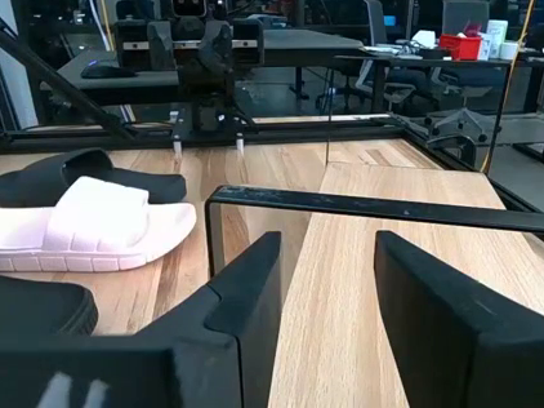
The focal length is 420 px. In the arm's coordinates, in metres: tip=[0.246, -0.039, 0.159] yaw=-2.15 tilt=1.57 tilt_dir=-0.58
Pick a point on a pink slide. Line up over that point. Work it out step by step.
Pink slide: pixel (103, 233)
Where the gripper would land: below the image
Gap right in the image ≈ -0.181 m
Gap up in the image ≈ 0.246 m
Image right, in the arm's axes = (cos(yaw), sin(yaw)) = (cos(-2.15), sin(-2.15)) = (-0.547, -0.837)
Image up, in the arm's axes = (-sin(yaw), cos(yaw)) = (0.837, -0.547)
Move = gap right * image right + gap up * image up = -0.181 * (-0.547, -0.837) + 0.246 * (0.837, -0.547) = (0.305, 0.017) m
New position = tip + move = (0.246, -0.039) + (0.305, 0.017) = (0.551, -0.022) m
Length of the move = sqrt(0.305^2 + 0.017^2) = 0.305 m
Lined up to begin with (within 0.02 m)? 0.305 >= 0.02, so no
